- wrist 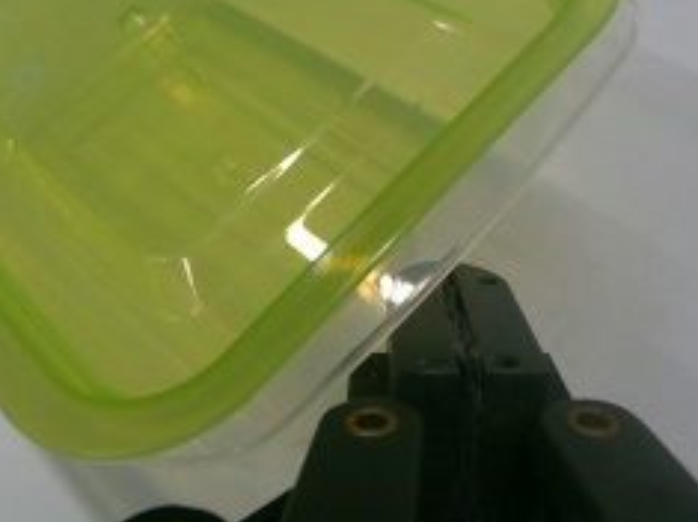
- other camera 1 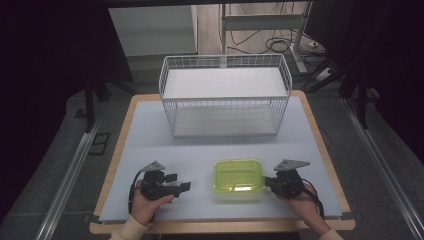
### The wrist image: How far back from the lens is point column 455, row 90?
164 mm.

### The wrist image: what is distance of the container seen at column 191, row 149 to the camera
174 mm.

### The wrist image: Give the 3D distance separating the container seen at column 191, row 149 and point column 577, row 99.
99 mm.

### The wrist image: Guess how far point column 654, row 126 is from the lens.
147 mm.

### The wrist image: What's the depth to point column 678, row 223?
134 mm.

